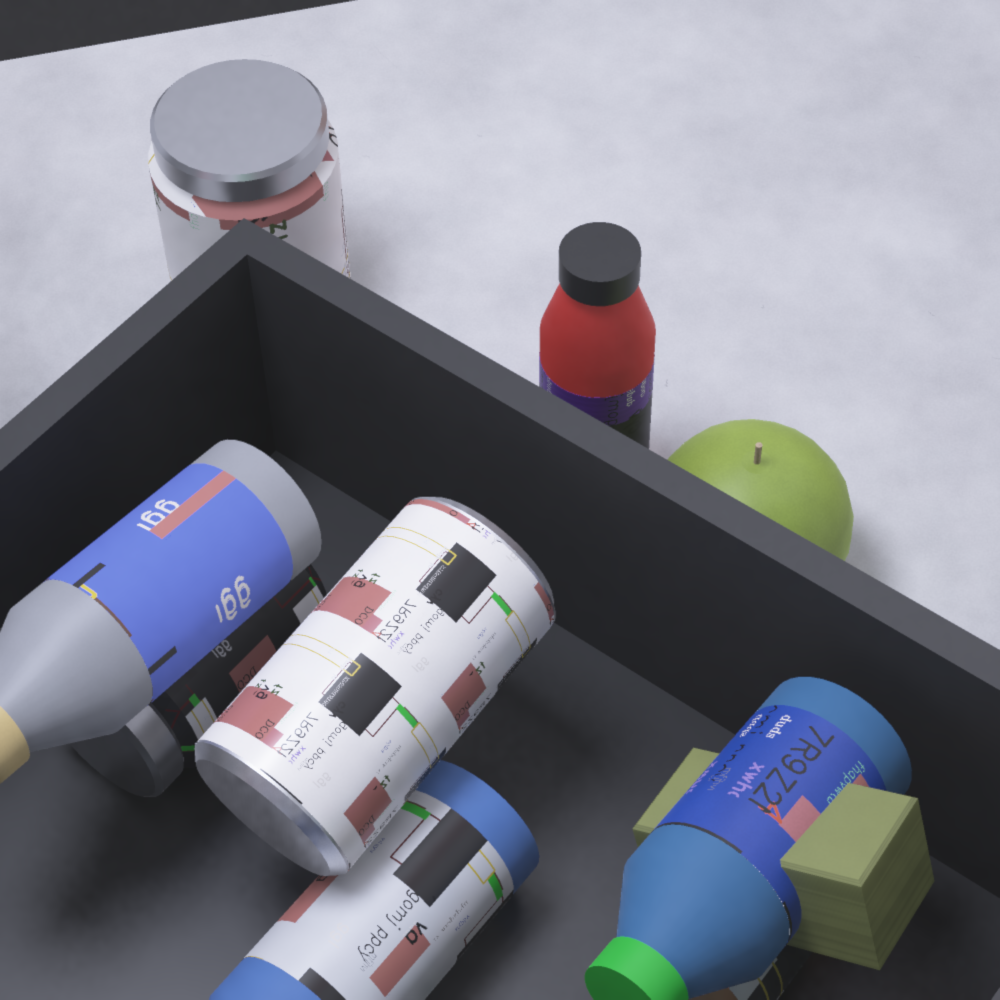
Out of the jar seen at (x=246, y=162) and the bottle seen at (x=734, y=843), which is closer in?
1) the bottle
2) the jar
1
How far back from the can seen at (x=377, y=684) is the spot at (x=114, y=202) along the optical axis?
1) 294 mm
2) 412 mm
1
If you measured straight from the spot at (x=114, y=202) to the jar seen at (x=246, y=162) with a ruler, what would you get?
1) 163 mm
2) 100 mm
1
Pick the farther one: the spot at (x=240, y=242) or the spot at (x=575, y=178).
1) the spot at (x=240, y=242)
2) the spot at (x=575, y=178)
2
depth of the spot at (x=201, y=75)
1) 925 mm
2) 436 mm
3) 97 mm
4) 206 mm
1
